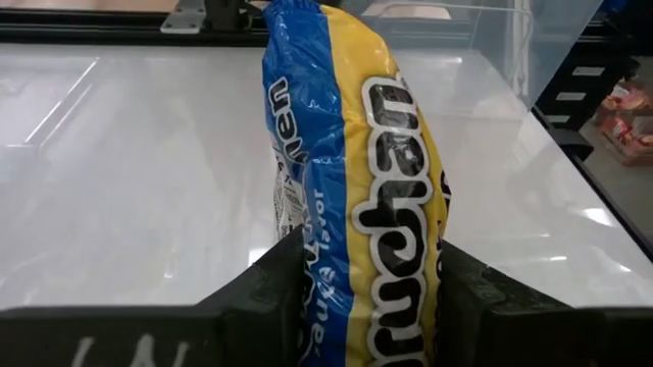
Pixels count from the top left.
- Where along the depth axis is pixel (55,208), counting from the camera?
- 25.7 cm
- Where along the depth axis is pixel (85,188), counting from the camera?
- 27.1 cm
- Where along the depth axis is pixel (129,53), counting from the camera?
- 42.6 cm
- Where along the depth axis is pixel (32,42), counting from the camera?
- 43.2 cm
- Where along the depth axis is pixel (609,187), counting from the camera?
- 145.2 cm
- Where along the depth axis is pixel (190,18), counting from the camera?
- 45.8 cm
